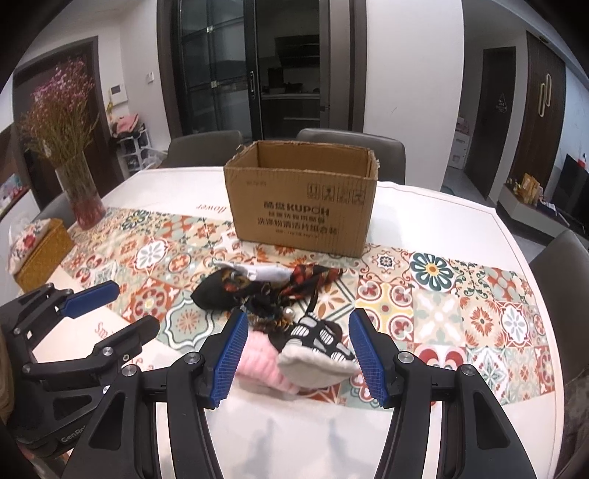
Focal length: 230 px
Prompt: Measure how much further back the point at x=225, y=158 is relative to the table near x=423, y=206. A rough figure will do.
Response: 226 mm

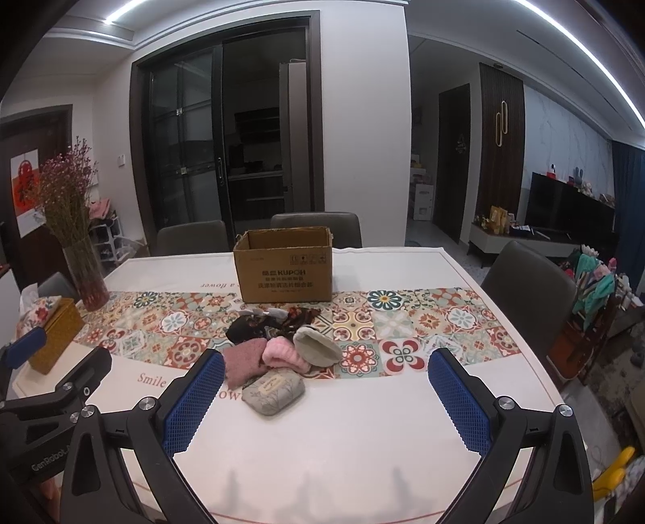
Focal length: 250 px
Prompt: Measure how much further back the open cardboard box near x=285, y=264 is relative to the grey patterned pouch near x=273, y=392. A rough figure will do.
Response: 202 mm

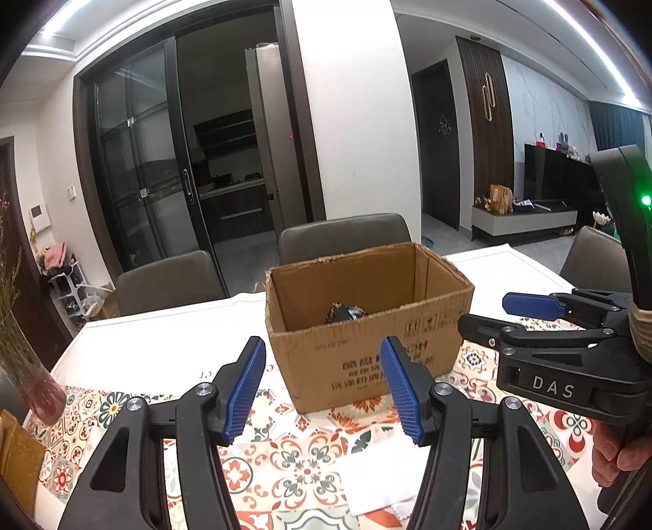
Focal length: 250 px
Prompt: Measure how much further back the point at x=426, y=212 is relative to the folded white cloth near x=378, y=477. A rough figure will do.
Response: 3152 mm

